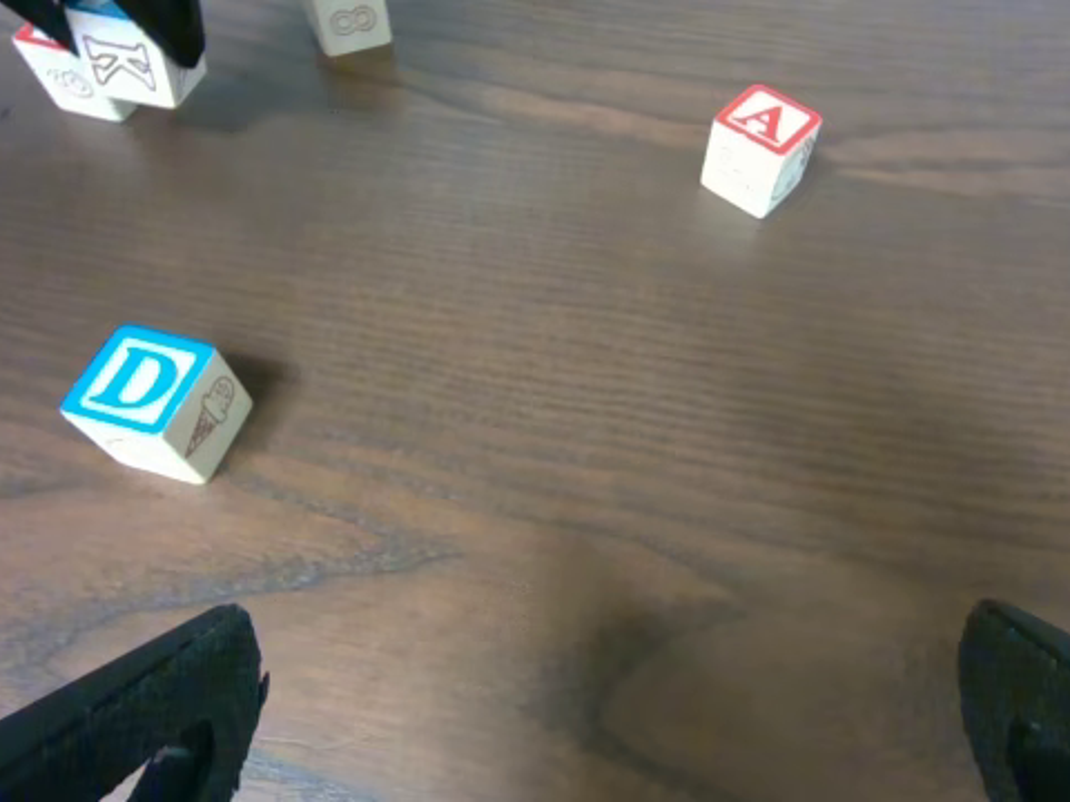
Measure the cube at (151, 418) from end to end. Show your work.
Real span ≈ 4.1 cm
Edge pixels: (121, 460), (207, 343)
Span in the image = √((207 − 121)² + (460 − 343)²) = 145 px
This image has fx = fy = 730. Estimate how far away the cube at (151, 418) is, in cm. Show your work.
Depth = focal length × real span ÷ span in the image = 730 × 4.1 ÷ 145 = 20.6 cm
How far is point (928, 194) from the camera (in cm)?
28.7
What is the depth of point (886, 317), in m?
0.254
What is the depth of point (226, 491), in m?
0.209
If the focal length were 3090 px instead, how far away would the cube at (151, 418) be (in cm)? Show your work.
Depth = focal length × real span ÷ span in the image = 3090 × 4.1 ÷ 145 = 87.4 cm
